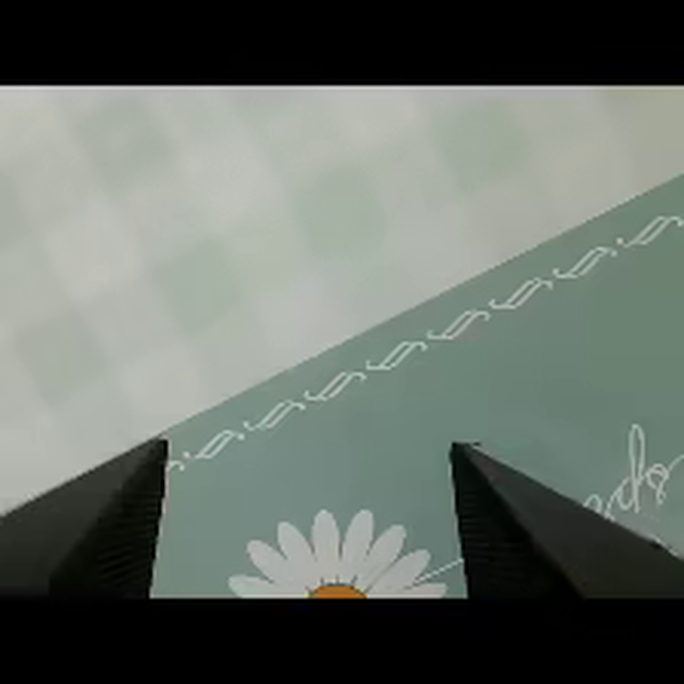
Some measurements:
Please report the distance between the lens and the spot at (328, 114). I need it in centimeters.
Estimated at 35.2 cm.
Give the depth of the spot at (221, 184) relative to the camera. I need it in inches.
The spot at (221, 184) sits about 14.0 in away.
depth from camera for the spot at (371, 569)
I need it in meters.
About 0.388 m.
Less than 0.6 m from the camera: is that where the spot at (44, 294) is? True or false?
True
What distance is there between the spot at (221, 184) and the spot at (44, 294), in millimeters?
They're about 104 mm apart.
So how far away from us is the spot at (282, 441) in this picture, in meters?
Looks like 0.377 m.
